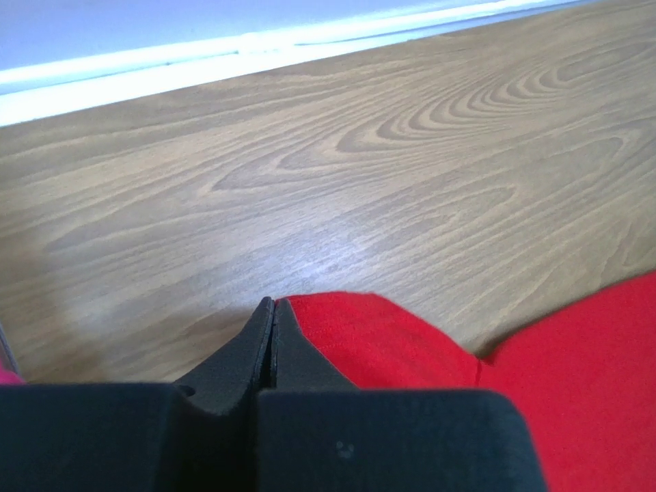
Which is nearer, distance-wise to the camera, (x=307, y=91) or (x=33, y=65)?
(x=33, y=65)

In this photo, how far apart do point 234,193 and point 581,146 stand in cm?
32.0

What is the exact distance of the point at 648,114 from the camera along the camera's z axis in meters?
0.458

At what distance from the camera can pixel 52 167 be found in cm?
23.3

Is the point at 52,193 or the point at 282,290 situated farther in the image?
the point at 282,290

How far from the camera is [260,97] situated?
0.291 meters

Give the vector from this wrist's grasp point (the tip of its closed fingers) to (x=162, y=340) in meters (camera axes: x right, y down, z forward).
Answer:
(-0.076, 0.033, 0.095)

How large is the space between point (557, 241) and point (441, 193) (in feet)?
0.390

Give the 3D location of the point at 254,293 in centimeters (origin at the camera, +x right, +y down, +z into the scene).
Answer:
(-4.5, 2.9, 26.9)

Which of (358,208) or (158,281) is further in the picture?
(358,208)

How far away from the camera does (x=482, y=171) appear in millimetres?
359

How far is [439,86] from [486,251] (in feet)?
0.438

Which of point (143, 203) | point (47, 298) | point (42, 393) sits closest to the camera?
point (42, 393)

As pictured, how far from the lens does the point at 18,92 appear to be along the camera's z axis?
23.1cm

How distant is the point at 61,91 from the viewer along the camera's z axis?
0.790 feet

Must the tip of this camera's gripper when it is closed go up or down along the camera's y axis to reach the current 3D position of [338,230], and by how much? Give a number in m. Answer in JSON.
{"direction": "up", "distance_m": 0.031}

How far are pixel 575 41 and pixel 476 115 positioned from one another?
153mm

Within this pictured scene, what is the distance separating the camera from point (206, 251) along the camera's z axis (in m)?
0.261

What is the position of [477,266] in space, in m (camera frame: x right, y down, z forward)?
(0.112, 0.016, 0.343)

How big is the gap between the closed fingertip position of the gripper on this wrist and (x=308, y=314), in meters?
0.132

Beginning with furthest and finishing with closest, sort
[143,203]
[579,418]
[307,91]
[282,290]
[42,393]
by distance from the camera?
[579,418]
[307,91]
[282,290]
[143,203]
[42,393]

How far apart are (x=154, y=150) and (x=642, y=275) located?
1.397 ft

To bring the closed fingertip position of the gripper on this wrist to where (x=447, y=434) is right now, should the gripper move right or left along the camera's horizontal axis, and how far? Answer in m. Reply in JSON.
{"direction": "right", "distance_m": 0.026}

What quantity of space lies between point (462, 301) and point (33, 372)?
0.276m

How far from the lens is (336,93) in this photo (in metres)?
0.316

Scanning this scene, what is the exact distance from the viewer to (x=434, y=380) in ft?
0.989

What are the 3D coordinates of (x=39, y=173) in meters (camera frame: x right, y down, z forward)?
(-0.158, -0.040, 0.230)
